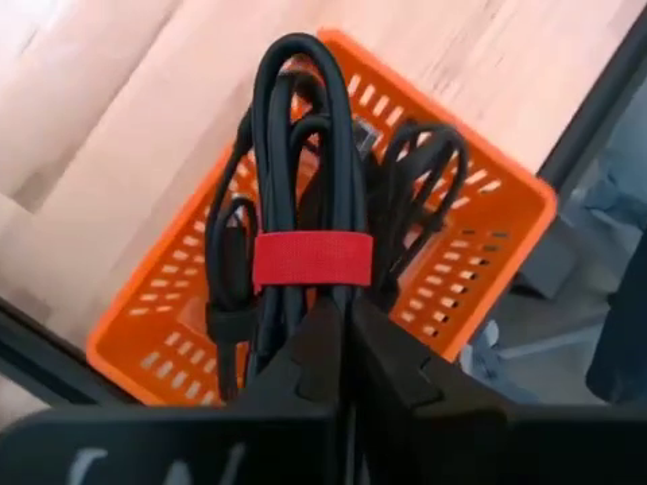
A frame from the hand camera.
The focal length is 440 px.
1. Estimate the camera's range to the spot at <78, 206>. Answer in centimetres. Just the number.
21.8
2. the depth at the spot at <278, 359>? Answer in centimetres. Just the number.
7.3
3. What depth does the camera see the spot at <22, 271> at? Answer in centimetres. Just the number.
21.5
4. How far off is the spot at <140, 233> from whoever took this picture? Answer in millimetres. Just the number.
221
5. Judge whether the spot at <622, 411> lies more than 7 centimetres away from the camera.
no
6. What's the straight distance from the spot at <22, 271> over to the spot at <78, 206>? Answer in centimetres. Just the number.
4.4
